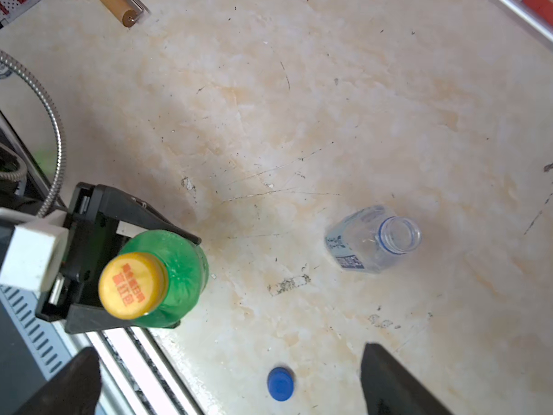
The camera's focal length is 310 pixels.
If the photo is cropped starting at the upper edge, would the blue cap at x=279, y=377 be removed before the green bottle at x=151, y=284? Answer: No.
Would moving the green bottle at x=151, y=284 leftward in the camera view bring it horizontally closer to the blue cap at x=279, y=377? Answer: No.
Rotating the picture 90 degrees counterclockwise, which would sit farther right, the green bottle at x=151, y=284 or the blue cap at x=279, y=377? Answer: The blue cap.
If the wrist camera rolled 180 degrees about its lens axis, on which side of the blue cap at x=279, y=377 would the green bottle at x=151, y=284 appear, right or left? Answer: Right.
